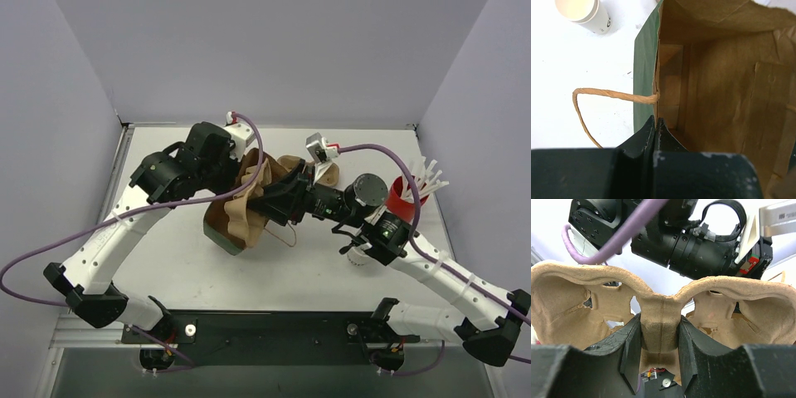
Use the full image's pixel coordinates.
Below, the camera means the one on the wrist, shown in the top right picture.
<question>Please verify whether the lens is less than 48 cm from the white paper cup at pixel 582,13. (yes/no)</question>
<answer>yes</answer>
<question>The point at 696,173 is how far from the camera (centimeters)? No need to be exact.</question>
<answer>3 cm</answer>
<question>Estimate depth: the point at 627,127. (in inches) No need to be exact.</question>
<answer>18 in</answer>
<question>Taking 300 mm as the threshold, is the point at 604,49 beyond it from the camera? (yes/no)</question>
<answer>yes</answer>
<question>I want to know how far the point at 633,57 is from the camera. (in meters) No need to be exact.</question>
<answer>0.45 m</answer>
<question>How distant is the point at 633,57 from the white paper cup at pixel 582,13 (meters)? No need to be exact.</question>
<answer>0.16 m</answer>
